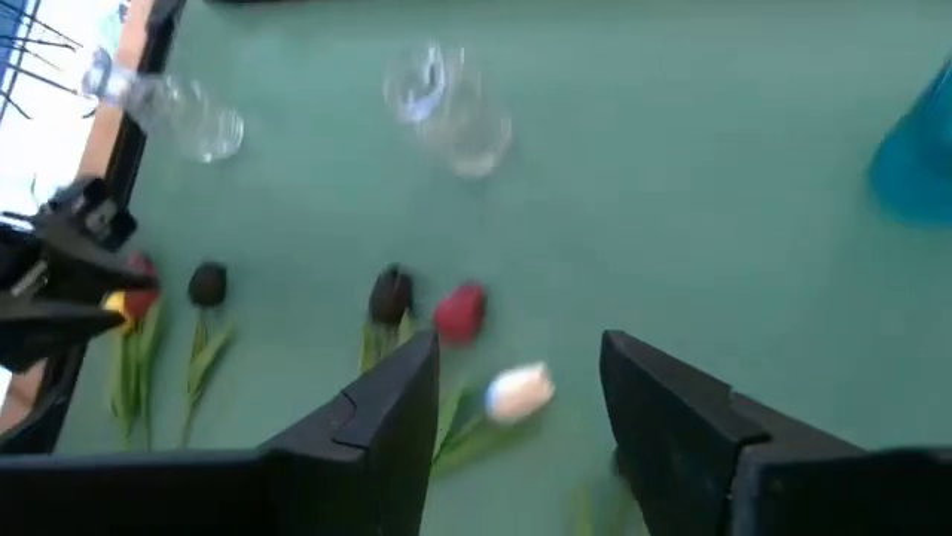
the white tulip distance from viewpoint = 31.7 cm
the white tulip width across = 4.6 cm
